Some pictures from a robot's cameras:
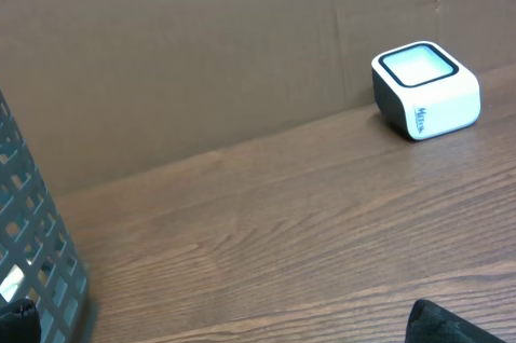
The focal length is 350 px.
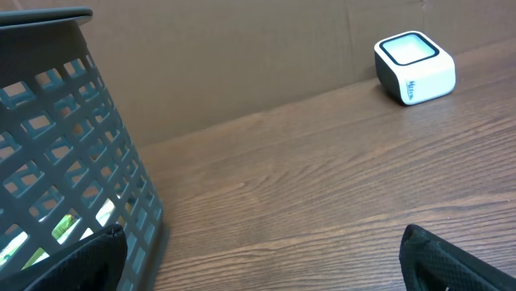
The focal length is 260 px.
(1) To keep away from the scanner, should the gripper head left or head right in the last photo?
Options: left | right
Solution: left
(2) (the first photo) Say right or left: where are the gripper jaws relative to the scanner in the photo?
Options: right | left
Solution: left
